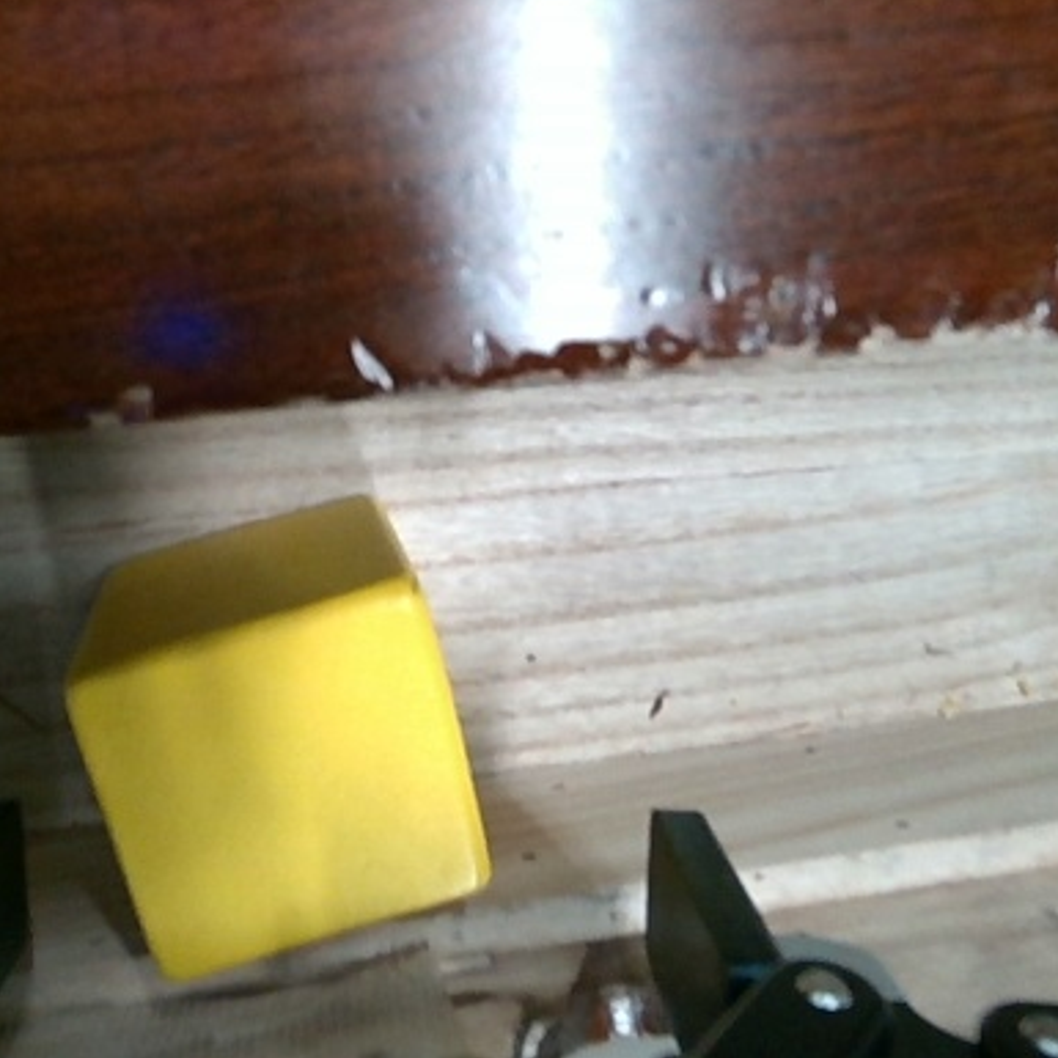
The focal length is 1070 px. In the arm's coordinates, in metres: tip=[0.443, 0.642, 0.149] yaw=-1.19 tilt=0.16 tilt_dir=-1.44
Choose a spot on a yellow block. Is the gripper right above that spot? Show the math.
Yellow block: at (270, 735)
Spot straight below the gripper: (346, 836)
Error right in the picture ≈ -0.011 m
Error up in the picture ≈ 0.026 m
Picture right, in the arm's axes = (cos(yaw), sin(yaw)) = (cos(-1.19), sin(-1.19)) = (0.372, -0.928)
Picture up, in the arm's axes = (-sin(yaw), cos(yaw)) = (0.928, 0.372)
Move = error right × picture right + error up × picture up = -0.011 × (0.372, -0.928) + 0.026 × (0.928, 0.372) = (0.020, 0.020) m
Goal = tip + move = (0.443, 0.642) + (0.020, 0.020) = (0.463, 0.662) m
Length of the move = √(0.020² + 0.020²) = 0.028 m
Lined up (within 0.02 m)? 0.028 ≥ 0.02, so no
